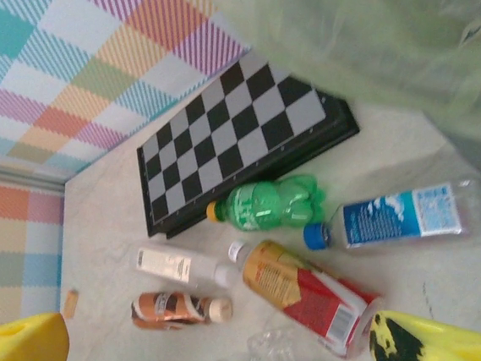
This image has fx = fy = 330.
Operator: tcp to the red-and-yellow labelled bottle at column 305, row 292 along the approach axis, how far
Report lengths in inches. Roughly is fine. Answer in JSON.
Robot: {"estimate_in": 7}
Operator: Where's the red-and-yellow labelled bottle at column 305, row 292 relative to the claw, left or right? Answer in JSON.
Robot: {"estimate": "right"}
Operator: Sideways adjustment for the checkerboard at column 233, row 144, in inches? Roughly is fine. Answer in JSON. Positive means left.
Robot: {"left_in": -1}
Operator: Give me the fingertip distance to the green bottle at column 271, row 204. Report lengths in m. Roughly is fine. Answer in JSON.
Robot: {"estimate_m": 0.30}
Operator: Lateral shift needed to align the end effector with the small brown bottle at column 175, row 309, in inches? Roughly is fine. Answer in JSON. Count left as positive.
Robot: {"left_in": 2}
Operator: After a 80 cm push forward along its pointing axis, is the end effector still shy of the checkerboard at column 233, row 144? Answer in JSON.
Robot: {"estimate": false}
